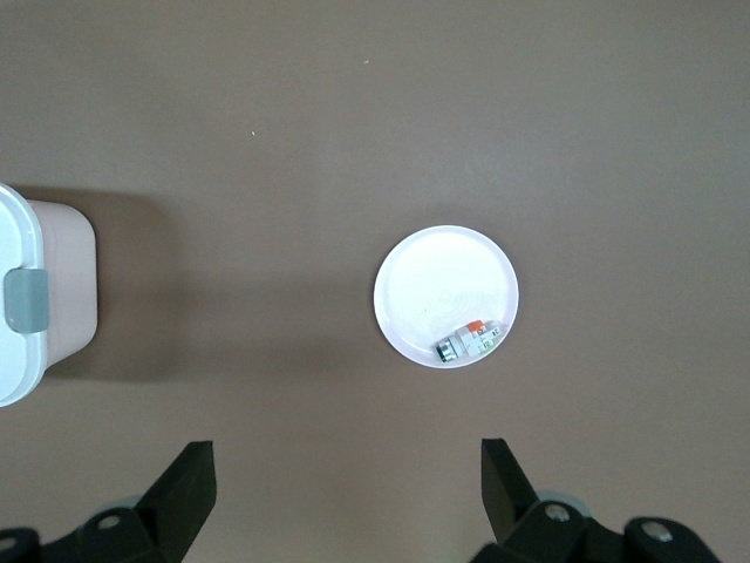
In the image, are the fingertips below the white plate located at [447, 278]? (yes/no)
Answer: Yes.
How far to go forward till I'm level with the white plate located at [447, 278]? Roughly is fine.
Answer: 0.43 m.
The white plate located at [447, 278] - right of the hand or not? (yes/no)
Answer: Yes.
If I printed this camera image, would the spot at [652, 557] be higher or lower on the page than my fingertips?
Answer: Lower.
